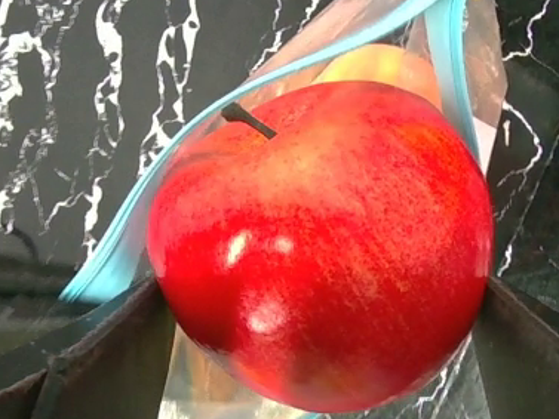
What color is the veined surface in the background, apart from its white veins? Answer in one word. Black
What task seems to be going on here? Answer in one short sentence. The gripper seems to be moving a fruit into or out of a clear zip bag.
depth from camera for point (49, 86)
Use centimetres. around 39.7 cm
Checking: how far is the spot at (321, 245) from my camera right now? Use centimetres. around 11.2 cm
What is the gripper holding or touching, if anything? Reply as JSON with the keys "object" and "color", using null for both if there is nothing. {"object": "apple", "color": "red"}
